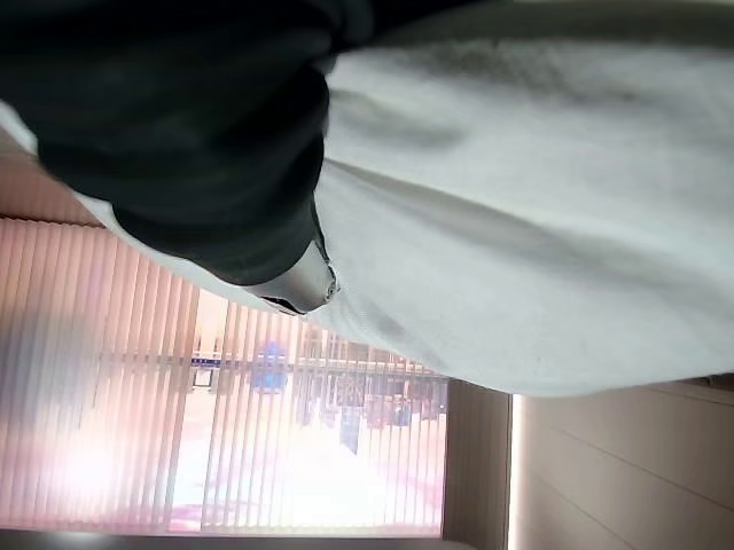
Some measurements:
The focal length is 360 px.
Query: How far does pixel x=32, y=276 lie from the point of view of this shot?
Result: 1.87 m
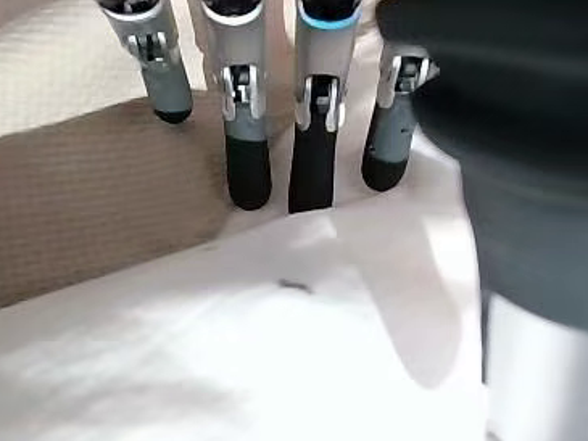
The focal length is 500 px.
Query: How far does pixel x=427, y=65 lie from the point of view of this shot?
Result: 0.16 m
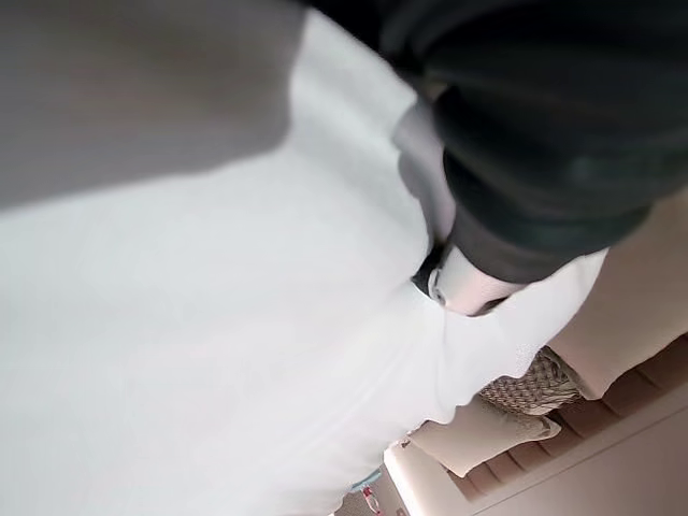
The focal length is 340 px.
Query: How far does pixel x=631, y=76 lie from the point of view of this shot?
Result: 0.09 m
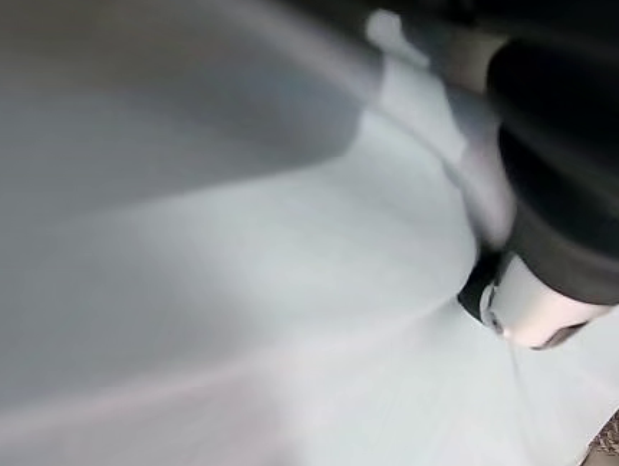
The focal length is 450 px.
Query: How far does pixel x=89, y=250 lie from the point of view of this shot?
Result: 0.12 m
